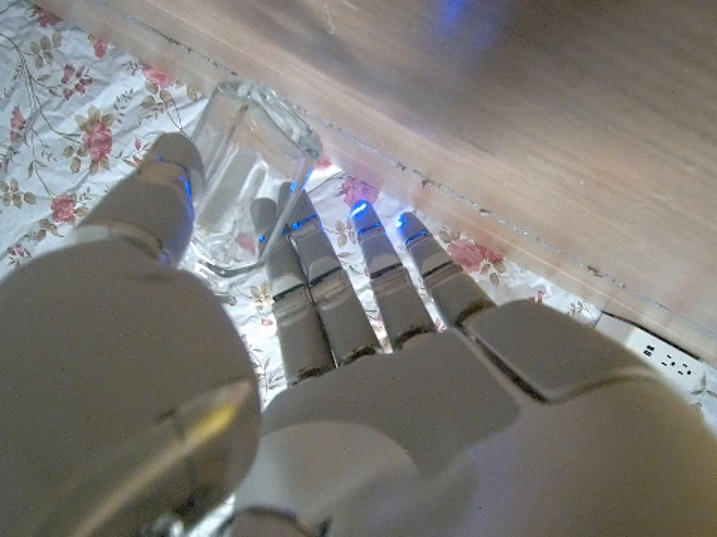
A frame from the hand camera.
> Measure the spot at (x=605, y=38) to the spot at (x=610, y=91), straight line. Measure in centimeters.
1.9 centimetres
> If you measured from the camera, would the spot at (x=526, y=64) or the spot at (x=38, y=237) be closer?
the spot at (x=526, y=64)
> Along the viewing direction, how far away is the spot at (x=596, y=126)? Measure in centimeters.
10.6 centimetres
